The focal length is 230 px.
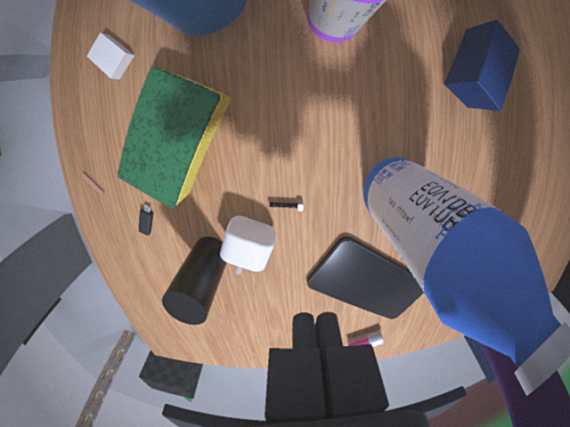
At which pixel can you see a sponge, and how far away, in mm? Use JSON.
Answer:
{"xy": [169, 135], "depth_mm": 151}

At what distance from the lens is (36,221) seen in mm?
1109

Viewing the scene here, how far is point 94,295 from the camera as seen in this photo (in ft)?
4.585

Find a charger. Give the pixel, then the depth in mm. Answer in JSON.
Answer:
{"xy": [248, 244], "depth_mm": 185}

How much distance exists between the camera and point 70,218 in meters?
1.050

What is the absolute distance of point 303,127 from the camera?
184 mm

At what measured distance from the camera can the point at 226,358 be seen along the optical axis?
1.104ft

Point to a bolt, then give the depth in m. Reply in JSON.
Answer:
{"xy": [288, 205], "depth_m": 0.207}

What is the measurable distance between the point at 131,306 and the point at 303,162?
0.347 m

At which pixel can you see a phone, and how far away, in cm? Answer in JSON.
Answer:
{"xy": [364, 279], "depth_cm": 24.1}

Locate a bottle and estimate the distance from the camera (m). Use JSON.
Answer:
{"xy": [470, 265], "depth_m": 0.070}

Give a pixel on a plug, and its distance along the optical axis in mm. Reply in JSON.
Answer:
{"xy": [145, 221], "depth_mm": 215}

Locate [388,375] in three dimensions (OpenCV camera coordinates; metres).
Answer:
(1.096, 1.718, 1.801)

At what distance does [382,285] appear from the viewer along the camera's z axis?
0.245m

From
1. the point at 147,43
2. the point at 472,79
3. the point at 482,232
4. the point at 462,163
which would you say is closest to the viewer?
the point at 482,232

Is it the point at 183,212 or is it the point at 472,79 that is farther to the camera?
the point at 183,212

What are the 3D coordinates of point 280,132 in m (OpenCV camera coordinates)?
(-0.003, -0.069, 0.186)

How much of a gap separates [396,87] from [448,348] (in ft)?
8.736

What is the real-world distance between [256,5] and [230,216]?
20.1 centimetres

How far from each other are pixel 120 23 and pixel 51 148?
5.108ft

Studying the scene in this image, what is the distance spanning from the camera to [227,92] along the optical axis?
17.1 centimetres

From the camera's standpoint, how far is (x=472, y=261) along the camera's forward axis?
0.070 meters

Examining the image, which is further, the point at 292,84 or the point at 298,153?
the point at 298,153
